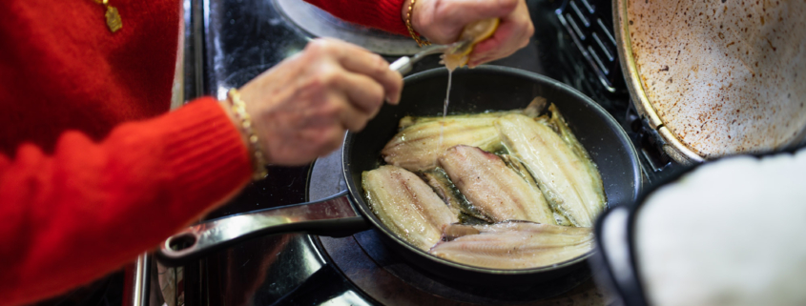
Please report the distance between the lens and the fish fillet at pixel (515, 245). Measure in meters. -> 0.518 meters
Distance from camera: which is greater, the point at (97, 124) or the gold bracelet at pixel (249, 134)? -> The point at (97, 124)
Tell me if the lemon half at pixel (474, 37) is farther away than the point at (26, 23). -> Yep
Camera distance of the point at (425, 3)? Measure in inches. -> 21.7 inches
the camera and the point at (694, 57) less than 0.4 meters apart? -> Nope
